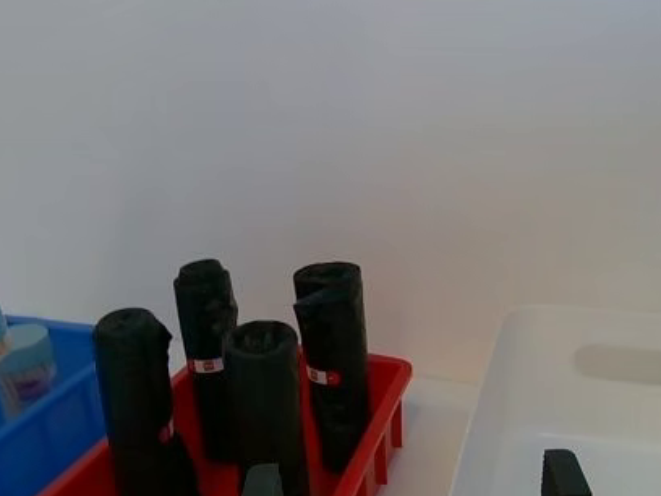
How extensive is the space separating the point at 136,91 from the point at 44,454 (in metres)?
0.333

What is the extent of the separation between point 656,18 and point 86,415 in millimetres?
528

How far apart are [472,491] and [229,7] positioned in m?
0.439

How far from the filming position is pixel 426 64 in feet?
1.697

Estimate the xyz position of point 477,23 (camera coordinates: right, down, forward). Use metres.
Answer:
(0.114, -0.174, 0.492)

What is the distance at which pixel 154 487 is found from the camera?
1.324 ft

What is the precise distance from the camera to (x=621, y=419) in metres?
0.480

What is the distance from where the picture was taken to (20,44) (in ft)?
2.163

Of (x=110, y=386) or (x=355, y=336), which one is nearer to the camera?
(x=110, y=386)

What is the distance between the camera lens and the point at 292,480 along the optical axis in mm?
375

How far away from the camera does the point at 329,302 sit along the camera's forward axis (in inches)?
16.89

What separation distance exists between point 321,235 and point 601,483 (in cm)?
32.2

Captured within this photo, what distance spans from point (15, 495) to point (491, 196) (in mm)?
424

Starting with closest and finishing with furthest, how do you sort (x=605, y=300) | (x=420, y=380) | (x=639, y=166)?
(x=639, y=166) → (x=605, y=300) → (x=420, y=380)

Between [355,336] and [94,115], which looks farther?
[94,115]

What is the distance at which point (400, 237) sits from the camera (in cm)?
57.7

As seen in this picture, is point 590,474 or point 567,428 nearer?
point 590,474

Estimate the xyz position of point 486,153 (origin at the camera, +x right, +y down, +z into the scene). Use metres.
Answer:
(0.130, -0.078, 0.522)

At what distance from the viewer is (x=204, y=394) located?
1.601 ft

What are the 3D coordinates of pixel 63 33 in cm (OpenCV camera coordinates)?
(-24.9, -20.2, 63.7)

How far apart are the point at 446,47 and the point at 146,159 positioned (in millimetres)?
315

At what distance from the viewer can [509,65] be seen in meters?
0.492

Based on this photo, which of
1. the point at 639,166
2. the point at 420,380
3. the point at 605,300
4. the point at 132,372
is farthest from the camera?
the point at 420,380
